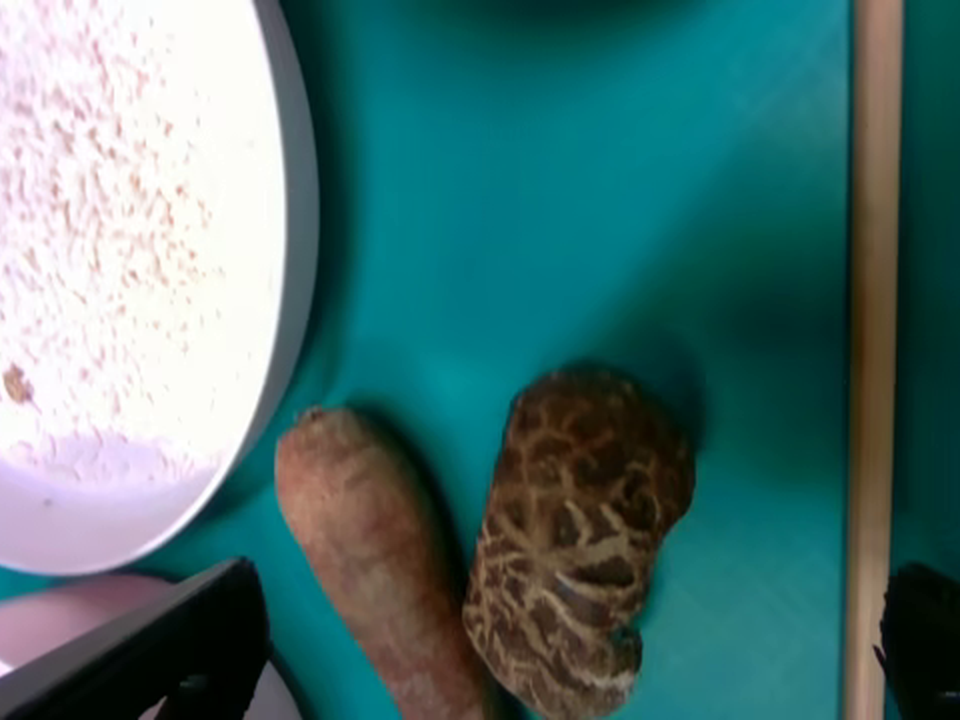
planar gripper move to the teal tray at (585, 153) ... right: 0.1 in, up: 2.2 in
remaining stroke from the jaw tips to the white dish at (39, 527) ... 2.5 in
L/R of the carrot at (353, 499) w.r.t. gripper ... left
